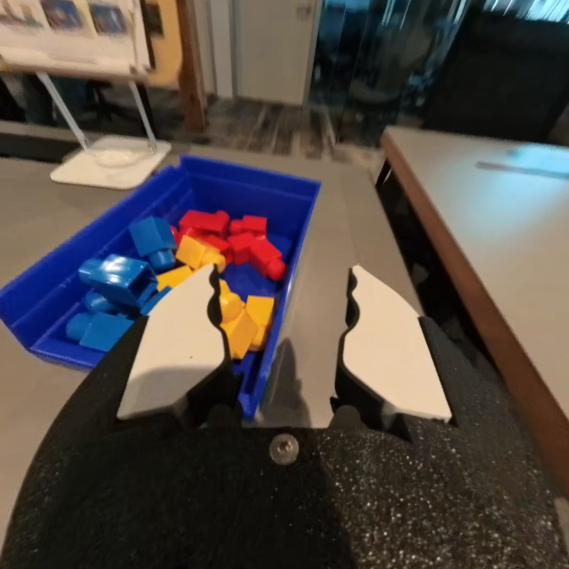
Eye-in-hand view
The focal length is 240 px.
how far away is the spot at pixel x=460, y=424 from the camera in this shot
roughly 5.6 cm

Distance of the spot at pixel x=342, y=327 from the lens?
roughly 30.9 cm

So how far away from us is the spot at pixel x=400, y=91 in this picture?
roughly 229.7 cm

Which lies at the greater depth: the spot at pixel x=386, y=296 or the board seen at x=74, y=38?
the board seen at x=74, y=38

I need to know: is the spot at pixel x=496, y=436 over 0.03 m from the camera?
yes

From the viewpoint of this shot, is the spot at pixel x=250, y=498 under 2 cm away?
no

